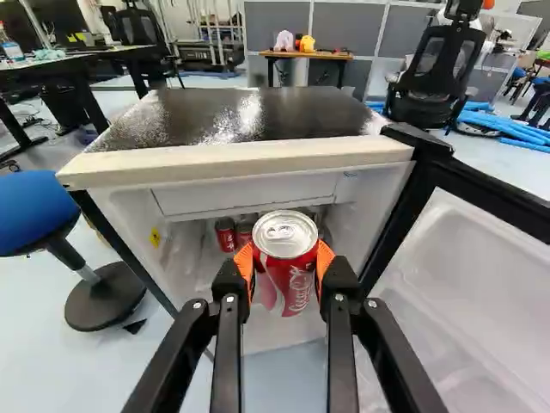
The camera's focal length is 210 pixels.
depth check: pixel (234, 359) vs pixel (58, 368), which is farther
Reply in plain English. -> Pixel (58, 368) is the farther one.
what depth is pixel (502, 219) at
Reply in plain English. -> Somewhere near 22.3 centimetres.
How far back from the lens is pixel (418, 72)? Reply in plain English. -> Approximately 151.2 centimetres.
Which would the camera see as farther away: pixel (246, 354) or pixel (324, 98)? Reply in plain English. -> Looks like pixel (246, 354).
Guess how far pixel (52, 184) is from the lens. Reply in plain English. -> Looks like 52.4 centimetres.
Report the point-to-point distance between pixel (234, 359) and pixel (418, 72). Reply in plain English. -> Just about 208.7 centimetres.
